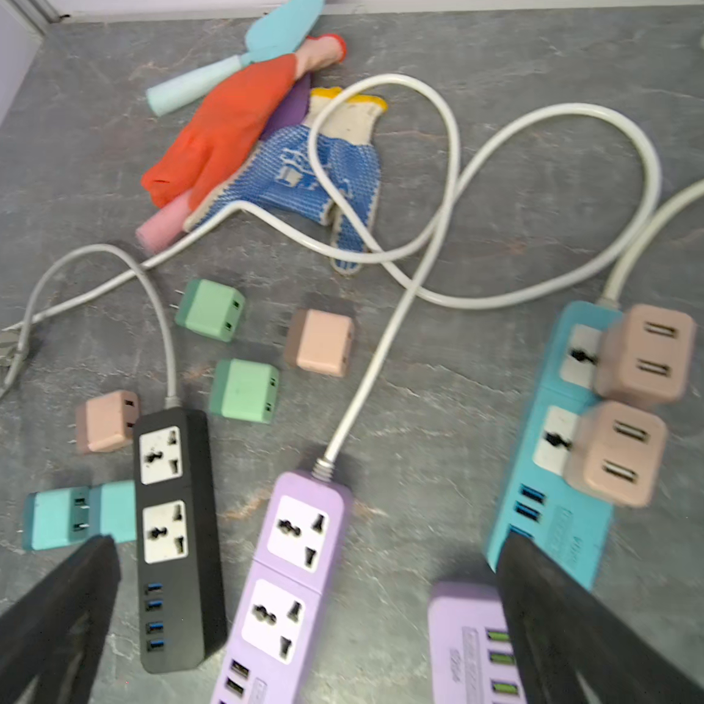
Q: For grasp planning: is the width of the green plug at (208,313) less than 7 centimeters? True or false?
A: True.
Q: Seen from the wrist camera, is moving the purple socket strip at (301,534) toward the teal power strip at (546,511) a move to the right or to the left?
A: Right.
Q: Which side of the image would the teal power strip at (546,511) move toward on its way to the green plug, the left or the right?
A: Left.
